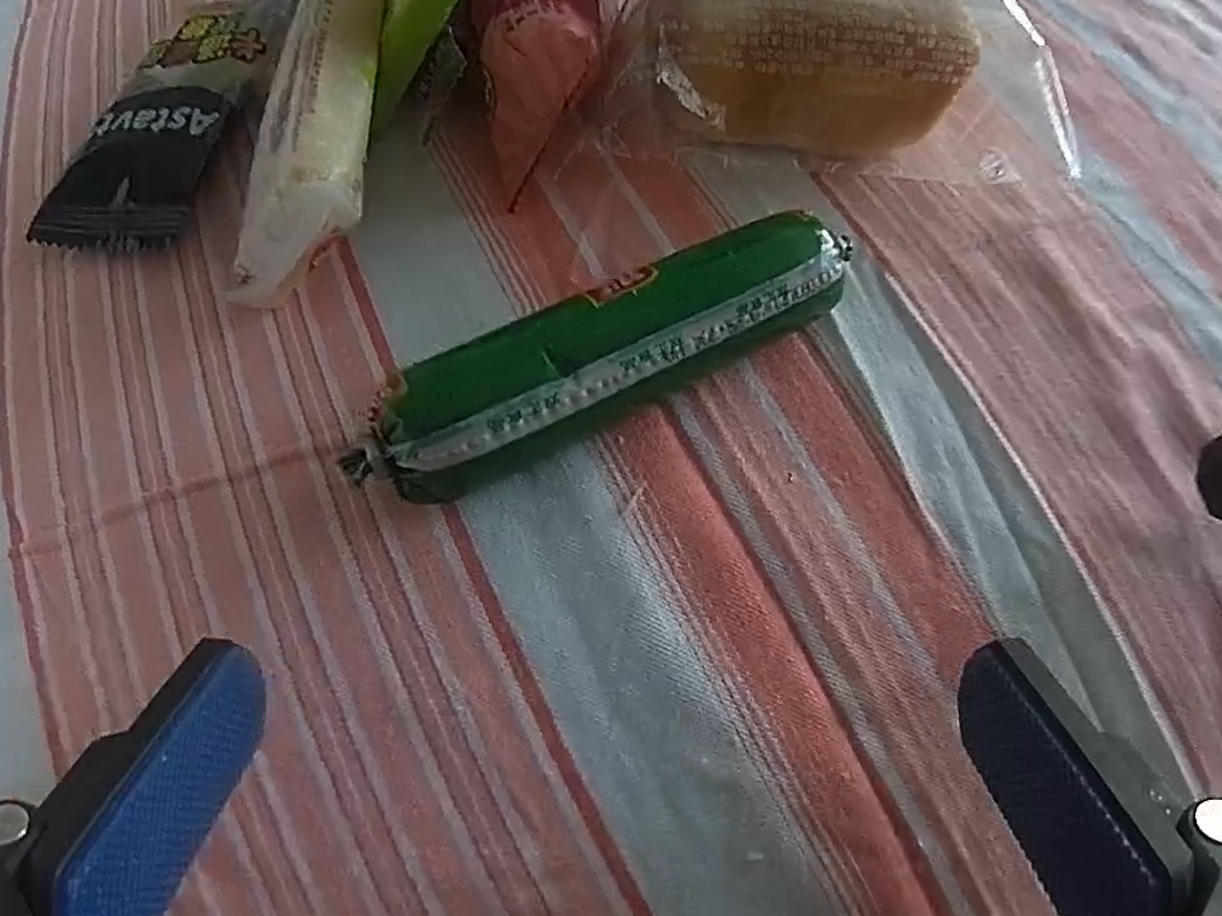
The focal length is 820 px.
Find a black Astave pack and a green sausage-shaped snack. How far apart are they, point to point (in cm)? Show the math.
Black Astave pack: at (146, 135), depth ≈ 16.2 cm
Green sausage-shaped snack: at (611, 353), depth ≈ 13.3 cm
Gap across the image ≈ 12.1 cm
Depth gap = 16.2 − 13.3 = 2.9 cm
Distance = √(gap across the image² + depth gap²) = √(12.1² + 2.9²) = 12.4 cm
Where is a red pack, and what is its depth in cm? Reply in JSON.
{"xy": [533, 35], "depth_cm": 15.4}
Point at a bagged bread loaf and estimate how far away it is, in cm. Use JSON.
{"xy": [811, 32], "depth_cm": 15.8}
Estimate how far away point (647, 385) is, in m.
0.138
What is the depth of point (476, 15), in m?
0.167
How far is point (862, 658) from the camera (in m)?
0.132
